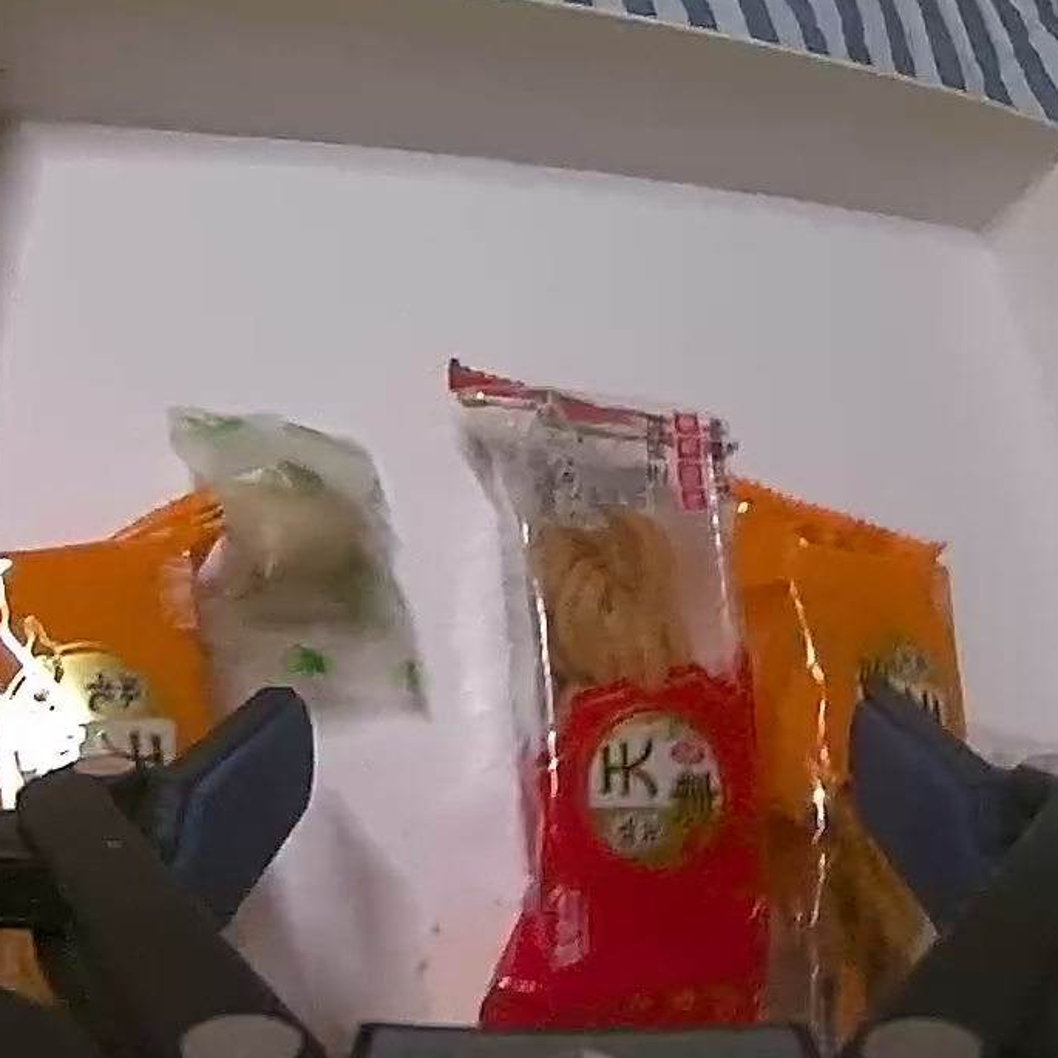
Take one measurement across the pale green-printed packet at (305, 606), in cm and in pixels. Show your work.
True span ≈ 5.8 cm
Endpoints: (277, 417), (321, 714)
Span in pixels = √((321 − 277)² + (714 − 417)²) = 300 px
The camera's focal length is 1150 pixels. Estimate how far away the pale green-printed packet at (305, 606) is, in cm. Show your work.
Distance from the camera = focal length × true span / span in pixels = 1150 × 5.8 / 300 = 22.2 cm
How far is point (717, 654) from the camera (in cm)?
21.8
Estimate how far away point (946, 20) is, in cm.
41.5
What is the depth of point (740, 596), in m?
0.228
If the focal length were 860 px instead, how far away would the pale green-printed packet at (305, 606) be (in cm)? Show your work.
Distance from the camera = focal length × true span / span in pixels = 860 × 5.8 / 300 = 16.6 cm
